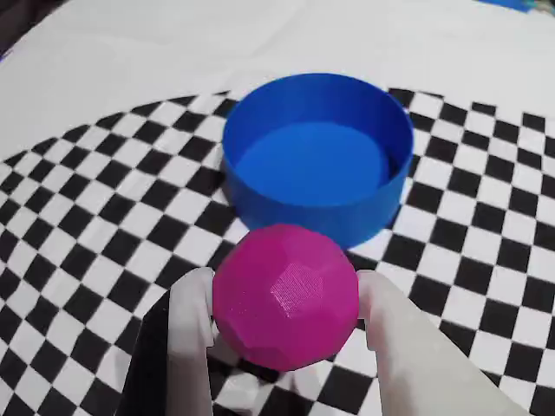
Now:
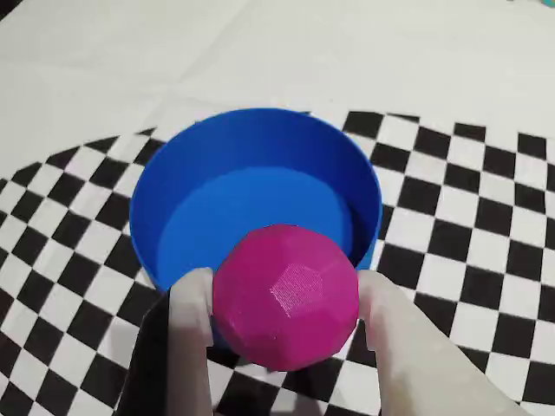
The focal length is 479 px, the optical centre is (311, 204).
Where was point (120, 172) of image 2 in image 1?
[200, 122]
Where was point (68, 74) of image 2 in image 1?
[145, 46]
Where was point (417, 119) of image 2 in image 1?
[443, 97]
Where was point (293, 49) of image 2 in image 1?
[343, 40]
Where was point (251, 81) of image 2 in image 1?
[310, 61]
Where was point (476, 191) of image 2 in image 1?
[487, 152]
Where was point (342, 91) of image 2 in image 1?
[383, 73]
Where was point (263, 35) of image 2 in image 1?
[318, 28]
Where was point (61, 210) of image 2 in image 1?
[145, 147]
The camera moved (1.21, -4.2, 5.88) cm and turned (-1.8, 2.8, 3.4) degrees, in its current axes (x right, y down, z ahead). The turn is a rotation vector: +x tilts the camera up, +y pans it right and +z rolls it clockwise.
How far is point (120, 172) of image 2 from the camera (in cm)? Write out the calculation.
In image 1: (200, 122)
Lens distortion: too large to triangulate
Estimated depth ≈ 24.2 cm
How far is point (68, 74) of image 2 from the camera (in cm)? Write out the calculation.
In image 1: (145, 46)
Lens distortion: too large to triangulate
Estimated depth ≈ 30.1 cm
